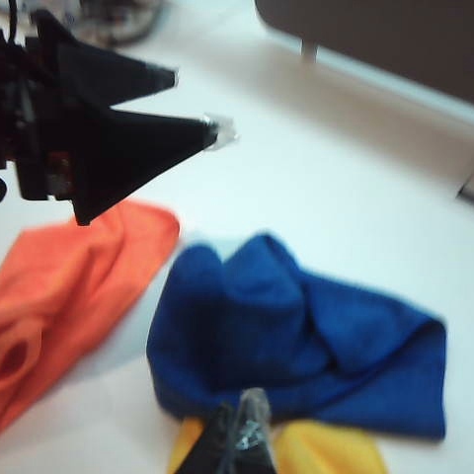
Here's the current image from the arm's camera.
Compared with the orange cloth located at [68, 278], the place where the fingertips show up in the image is lower.
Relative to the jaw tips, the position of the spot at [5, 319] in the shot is higher.
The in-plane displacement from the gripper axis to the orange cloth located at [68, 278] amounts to 19.1 cm left and 17.0 cm down.
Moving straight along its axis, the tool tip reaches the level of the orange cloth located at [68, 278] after 26.8 cm.
